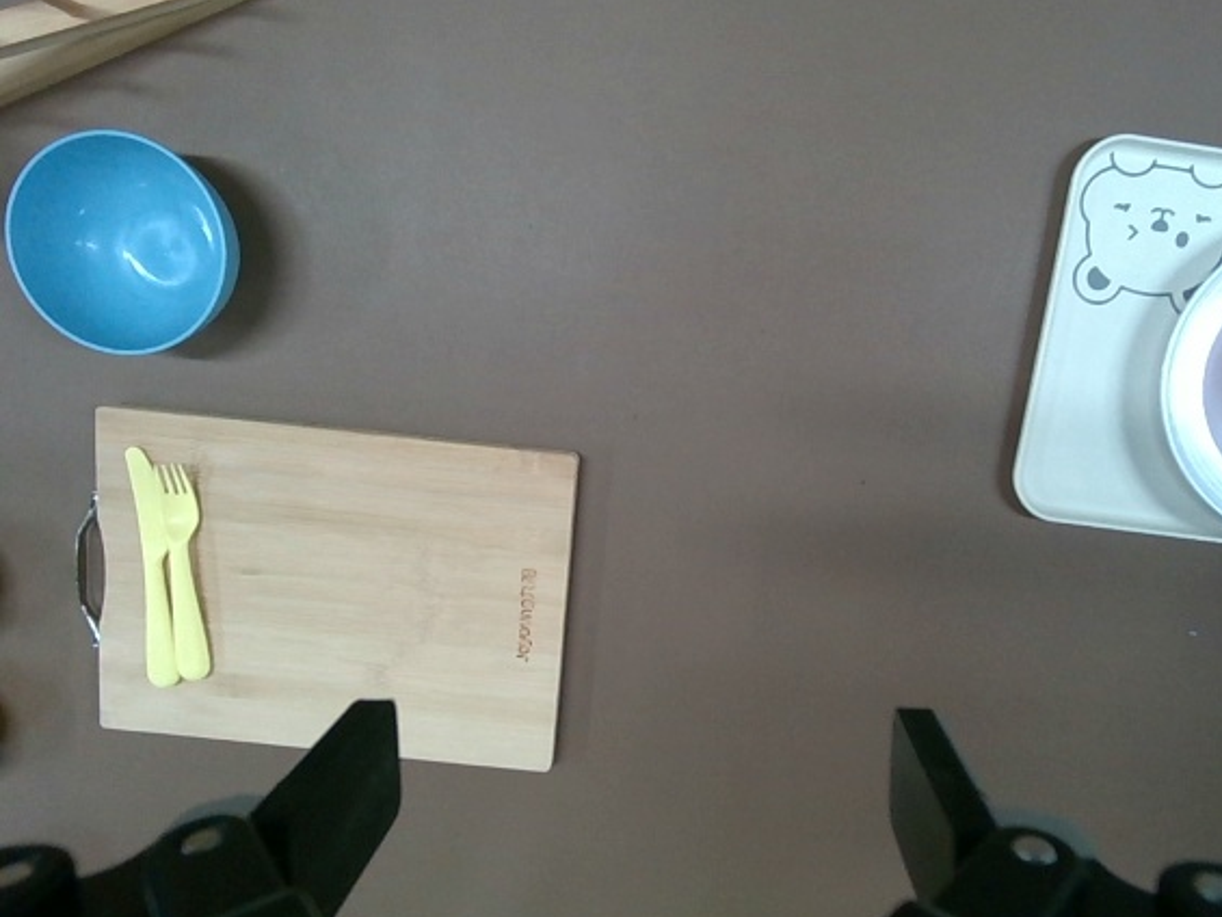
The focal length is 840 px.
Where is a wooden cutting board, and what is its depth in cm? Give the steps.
Location: (373, 567)
Opposite edges: (107, 567), (565, 613)
Span in the image = √((565 − 107)² + (613 − 567)²) = 460 px
Actual span ≈ 32.4 cm
Depth = focal length × actual span / span in the image = 840 × 32.4 / 460 = 59.2 cm
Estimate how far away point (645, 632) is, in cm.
60.9
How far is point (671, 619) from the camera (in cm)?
60.8
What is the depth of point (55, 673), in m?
0.607
